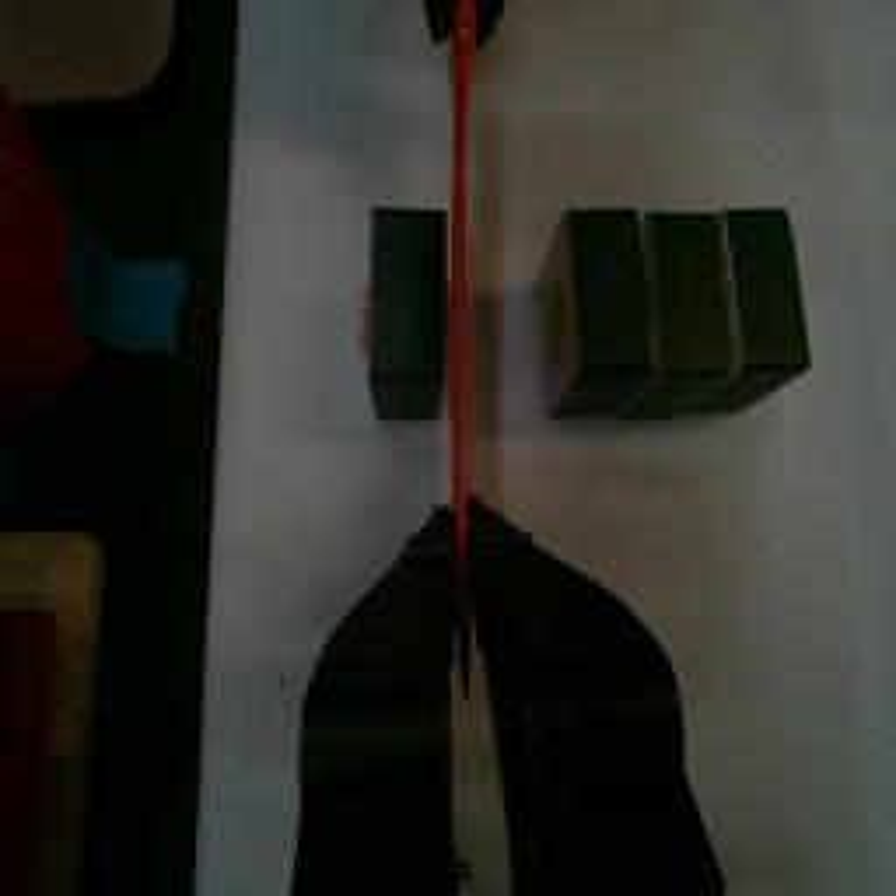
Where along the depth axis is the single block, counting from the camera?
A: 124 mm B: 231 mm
A
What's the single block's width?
17 mm
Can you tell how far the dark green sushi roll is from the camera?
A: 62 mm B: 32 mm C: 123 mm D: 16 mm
C
